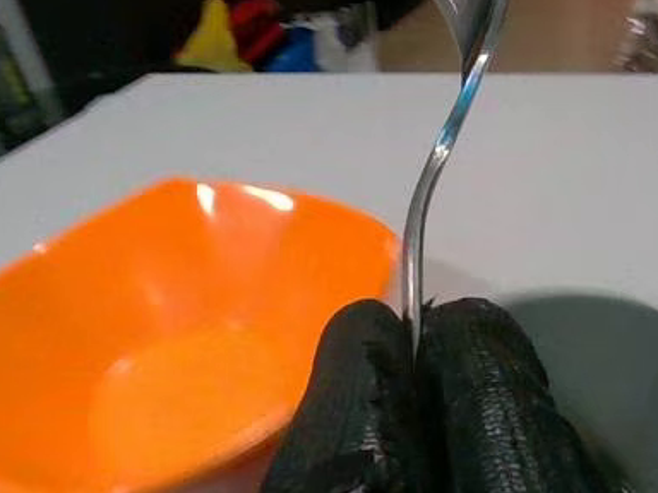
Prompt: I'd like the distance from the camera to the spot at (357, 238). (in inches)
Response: About 11.5 inches

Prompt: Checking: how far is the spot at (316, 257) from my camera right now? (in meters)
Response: About 0.309 meters

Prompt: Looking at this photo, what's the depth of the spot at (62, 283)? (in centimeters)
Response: About 32.7 centimeters

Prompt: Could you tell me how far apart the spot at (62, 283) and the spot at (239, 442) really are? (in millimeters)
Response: About 162 millimeters

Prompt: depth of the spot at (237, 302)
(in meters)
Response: About 0.336 meters

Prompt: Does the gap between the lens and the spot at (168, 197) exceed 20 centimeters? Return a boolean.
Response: True

